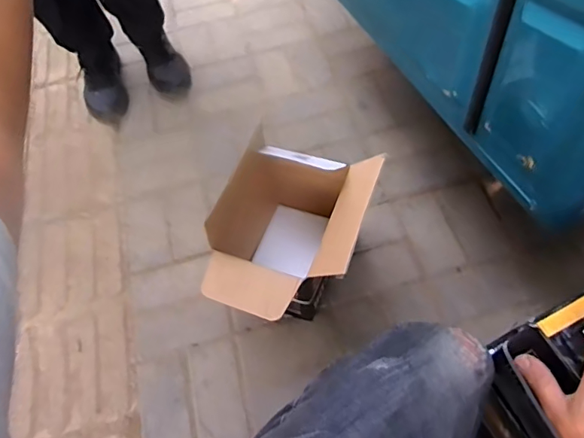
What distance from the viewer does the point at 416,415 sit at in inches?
20.42

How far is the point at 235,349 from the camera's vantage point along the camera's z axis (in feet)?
2.999

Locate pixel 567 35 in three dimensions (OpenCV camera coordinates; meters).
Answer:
(0.285, -0.190, 0.499)

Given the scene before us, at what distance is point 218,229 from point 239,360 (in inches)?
10.96

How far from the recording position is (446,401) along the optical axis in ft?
1.769

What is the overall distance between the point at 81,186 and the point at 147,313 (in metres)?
0.437

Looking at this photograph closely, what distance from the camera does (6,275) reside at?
22.9 centimetres

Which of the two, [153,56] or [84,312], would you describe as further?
[153,56]

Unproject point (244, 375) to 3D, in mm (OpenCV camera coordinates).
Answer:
(-90, 292, 886)

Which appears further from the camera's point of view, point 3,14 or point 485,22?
point 485,22

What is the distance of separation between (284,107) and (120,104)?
0.448 meters

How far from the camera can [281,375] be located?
871mm

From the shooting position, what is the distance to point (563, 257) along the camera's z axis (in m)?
0.855

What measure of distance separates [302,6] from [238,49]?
243 mm

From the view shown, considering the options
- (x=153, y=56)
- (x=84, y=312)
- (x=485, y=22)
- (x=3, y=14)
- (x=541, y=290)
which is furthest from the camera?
(x=153, y=56)

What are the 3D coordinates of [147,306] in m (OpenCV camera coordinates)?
(-0.298, 0.181, 0.976)

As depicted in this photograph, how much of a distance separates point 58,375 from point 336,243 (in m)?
0.624

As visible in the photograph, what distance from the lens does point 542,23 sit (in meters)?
0.519

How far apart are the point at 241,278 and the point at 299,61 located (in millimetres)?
784

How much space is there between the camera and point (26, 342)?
0.981 metres

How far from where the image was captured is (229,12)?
1.468 metres

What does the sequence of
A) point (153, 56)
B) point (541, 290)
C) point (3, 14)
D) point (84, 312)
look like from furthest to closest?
point (153, 56) > point (84, 312) > point (541, 290) > point (3, 14)

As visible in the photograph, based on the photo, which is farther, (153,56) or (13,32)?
(153,56)
